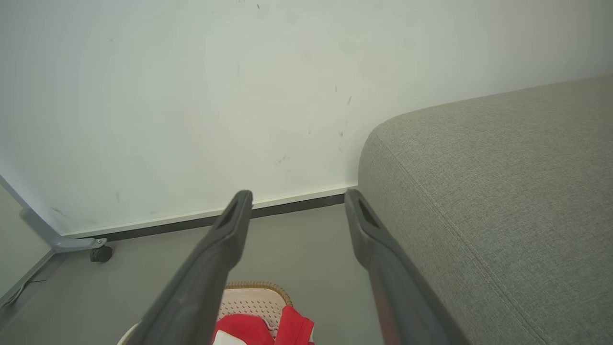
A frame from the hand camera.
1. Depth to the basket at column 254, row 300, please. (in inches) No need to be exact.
approx. 18 inches
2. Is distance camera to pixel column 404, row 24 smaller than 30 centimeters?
no
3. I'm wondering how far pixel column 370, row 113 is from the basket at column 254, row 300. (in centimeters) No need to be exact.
approx. 54 centimeters
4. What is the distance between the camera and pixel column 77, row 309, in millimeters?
approx. 653 millimeters
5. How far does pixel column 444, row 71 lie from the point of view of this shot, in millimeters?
approx. 575 millimeters
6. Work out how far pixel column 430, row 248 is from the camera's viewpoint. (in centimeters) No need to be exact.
approx. 28 centimeters
